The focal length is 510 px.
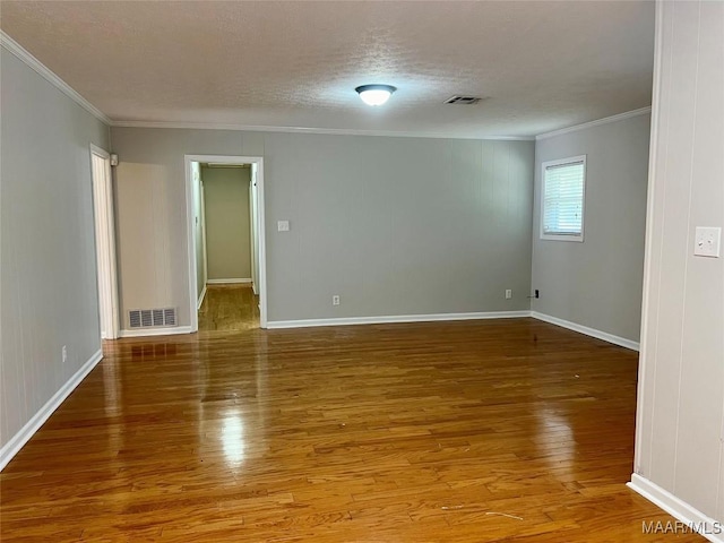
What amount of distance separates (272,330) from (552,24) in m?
4.36

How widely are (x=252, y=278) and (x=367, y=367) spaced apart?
18.6 ft

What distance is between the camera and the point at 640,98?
4434 mm

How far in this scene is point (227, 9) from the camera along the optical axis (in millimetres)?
2514

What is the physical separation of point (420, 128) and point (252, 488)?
4508mm

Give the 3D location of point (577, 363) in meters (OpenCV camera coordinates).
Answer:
(1.94, 0.83, 4.64)

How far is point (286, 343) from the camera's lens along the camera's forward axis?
17.8ft

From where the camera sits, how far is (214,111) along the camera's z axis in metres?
4.94

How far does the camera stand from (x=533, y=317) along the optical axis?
6750mm

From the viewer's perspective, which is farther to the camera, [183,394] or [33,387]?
[183,394]

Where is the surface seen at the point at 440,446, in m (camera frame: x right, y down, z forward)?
(0.45, 1.01, 2.97)

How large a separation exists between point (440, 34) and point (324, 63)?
0.87 m

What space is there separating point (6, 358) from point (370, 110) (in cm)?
354

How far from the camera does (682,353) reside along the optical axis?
2215mm

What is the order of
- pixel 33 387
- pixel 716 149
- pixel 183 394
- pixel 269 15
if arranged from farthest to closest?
pixel 183 394
pixel 33 387
pixel 269 15
pixel 716 149

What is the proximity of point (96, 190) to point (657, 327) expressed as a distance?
5176mm

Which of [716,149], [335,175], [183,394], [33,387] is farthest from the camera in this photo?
[335,175]

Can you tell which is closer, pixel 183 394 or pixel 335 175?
pixel 183 394

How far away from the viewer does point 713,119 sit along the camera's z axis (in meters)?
2.04

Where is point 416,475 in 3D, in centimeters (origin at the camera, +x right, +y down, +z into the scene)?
(28, 105, 264)

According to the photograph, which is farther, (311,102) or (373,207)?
(373,207)

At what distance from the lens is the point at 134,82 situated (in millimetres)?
3850

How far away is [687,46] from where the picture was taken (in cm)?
214
